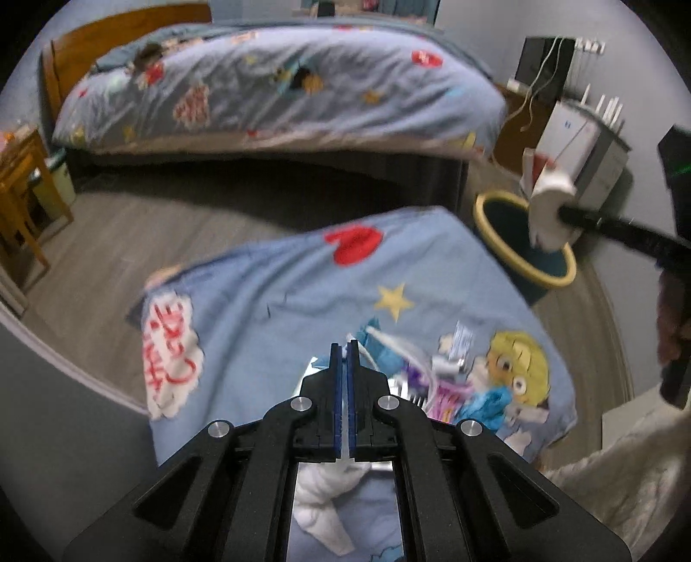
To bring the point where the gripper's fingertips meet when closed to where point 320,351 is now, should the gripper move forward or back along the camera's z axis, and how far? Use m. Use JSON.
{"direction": "forward", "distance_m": 0.152}

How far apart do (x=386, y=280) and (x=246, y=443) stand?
11.83 inches

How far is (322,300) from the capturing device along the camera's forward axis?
0.318 metres

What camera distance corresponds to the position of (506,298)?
0.355 m

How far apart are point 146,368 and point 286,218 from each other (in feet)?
1.949

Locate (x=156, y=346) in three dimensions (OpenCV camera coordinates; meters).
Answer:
(-0.219, 0.070, 0.246)

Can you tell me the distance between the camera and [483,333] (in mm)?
317

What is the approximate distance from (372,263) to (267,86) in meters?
0.556

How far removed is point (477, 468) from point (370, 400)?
4.2cm

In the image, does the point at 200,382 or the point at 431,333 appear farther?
the point at 431,333

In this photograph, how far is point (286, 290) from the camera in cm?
31.5

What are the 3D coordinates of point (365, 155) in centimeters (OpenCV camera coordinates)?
(5.0, -32.5, 61.1)

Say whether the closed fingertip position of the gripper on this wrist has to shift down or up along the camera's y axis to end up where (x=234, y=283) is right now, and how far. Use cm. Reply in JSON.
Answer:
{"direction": "up", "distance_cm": 3.8}

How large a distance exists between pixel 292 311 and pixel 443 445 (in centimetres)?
25.5

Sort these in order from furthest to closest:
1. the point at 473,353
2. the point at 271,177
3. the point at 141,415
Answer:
the point at 271,177
the point at 473,353
the point at 141,415

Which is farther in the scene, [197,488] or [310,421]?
[310,421]

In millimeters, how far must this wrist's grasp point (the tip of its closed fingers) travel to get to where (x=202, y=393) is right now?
184

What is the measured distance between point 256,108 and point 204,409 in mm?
680

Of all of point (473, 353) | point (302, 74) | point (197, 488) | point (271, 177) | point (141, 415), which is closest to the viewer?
point (197, 488)

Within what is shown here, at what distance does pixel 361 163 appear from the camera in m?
0.635

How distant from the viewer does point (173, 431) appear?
193 millimetres

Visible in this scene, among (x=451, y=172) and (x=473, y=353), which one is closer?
(x=473, y=353)

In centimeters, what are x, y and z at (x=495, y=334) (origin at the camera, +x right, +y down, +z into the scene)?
(20.3, 6.7, 31.7)

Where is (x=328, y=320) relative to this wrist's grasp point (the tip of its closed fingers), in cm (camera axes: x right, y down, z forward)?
(-1.9, 0.5, 17.5)

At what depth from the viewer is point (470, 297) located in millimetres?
348

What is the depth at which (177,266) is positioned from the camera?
604mm

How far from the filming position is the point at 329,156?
64.3 centimetres
